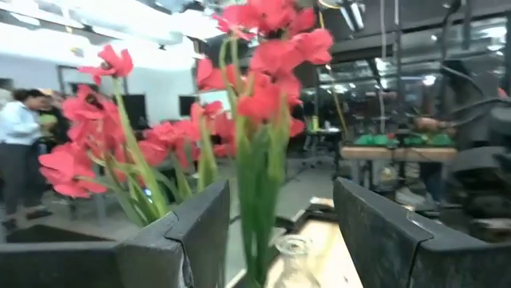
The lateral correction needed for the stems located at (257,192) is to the left.
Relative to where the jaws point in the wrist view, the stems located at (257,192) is 3.0 cm down.
